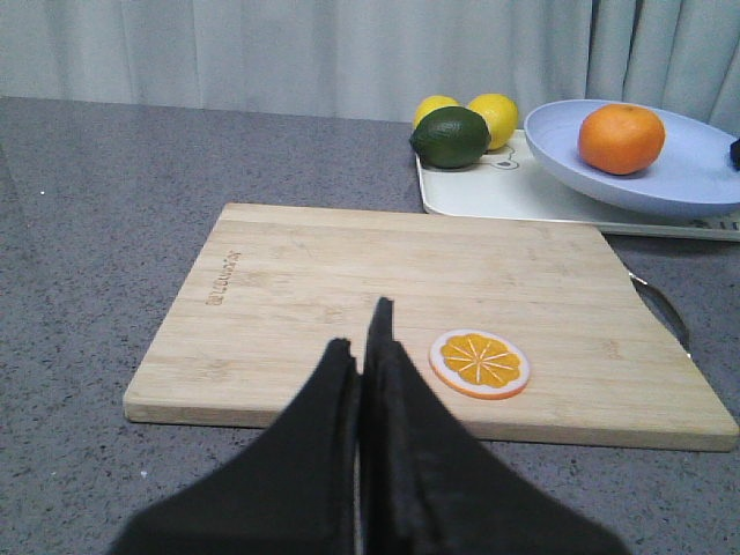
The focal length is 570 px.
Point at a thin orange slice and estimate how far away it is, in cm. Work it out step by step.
Location: (474, 361)
Endpoints: (430, 348), (527, 380)
Size in pixels = sqrt((527 - 430)**2 + (380 - 348)**2) = 102 px
True size ~ 5.7 cm
Depth = focal length * true size / size in pixels = 570 * 5.7 / 102 = 31.9 cm
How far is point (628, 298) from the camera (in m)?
0.407
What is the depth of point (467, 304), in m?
0.388
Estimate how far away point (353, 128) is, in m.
0.752
